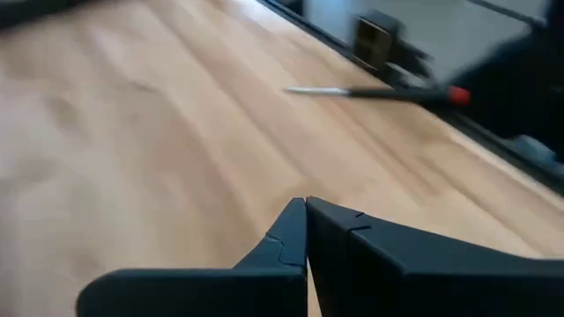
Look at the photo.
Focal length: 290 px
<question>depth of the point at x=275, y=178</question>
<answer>approximately 0.242 metres</answer>
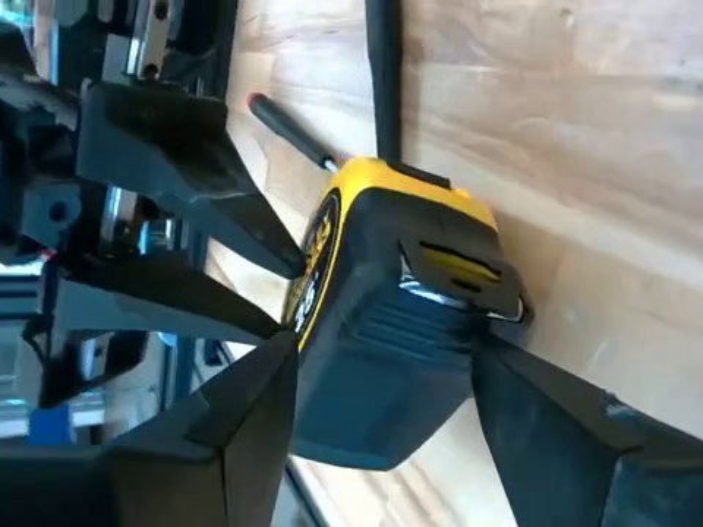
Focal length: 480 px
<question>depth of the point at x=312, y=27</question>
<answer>approximately 0.277 metres</answer>
